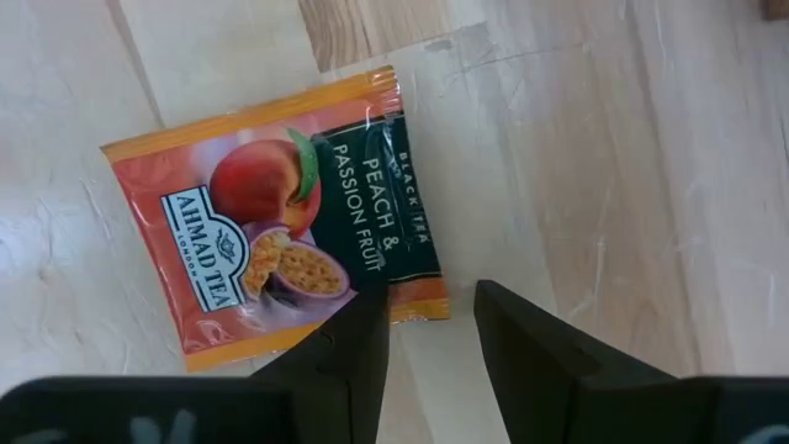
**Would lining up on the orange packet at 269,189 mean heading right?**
no

